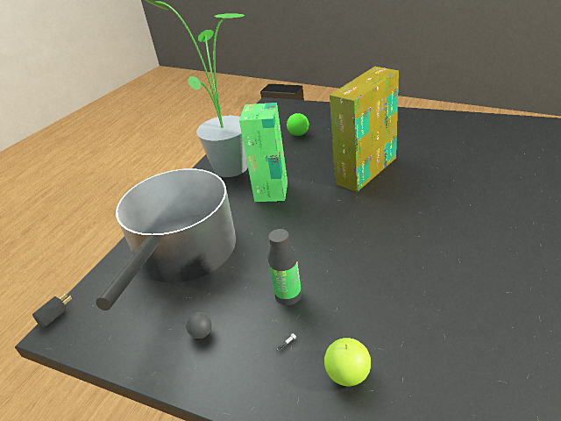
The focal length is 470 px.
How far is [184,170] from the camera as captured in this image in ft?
3.056

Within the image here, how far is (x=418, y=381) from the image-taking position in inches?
25.13

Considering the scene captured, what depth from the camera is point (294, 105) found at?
4.492ft

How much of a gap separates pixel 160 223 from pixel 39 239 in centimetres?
184.5

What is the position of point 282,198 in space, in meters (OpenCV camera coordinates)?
(0.005, -0.025, 1.000)

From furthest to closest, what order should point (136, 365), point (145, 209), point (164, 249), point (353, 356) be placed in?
point (145, 209) → point (164, 249) → point (136, 365) → point (353, 356)

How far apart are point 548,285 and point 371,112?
436 mm

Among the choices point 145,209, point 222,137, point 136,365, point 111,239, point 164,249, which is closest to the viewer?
point 136,365

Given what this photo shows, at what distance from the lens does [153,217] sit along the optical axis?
0.959 meters

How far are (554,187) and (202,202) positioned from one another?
0.700 meters

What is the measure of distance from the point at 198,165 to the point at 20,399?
4.050 ft

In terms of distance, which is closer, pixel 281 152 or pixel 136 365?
pixel 136 365

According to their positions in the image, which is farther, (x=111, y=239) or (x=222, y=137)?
(x=111, y=239)

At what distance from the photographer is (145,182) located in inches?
36.17

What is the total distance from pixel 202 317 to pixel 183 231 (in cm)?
14.5

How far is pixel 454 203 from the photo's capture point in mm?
928

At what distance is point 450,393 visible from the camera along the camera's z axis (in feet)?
2.034

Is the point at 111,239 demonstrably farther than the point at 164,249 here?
Yes

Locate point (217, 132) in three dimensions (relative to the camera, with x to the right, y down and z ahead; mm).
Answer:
(-140, -176, 1059)

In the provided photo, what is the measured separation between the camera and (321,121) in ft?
4.169

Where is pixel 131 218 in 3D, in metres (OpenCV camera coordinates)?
(-0.284, 0.016, 0.905)

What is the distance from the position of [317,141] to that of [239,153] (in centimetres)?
22.4

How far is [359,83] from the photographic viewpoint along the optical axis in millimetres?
928
